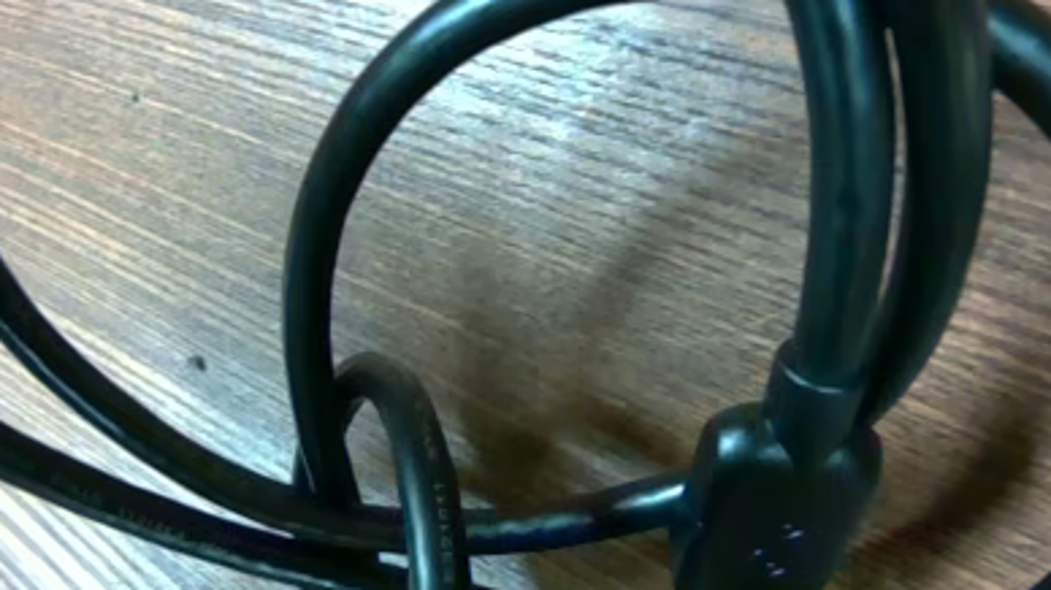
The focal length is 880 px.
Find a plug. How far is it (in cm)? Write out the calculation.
Position in the image: (781, 483)
Opposite edges: (695, 462), (854, 531)
Size in the image = √((854 - 695)² + (531 - 462)²) = 173 px
True size ≈ 1.6 cm
Distance from the camera = focal length · true size / size in the image = 880 · 1.6 / 173 = 8.1 cm
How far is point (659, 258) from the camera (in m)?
0.109
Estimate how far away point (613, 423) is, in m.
0.115
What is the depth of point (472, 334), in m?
0.126
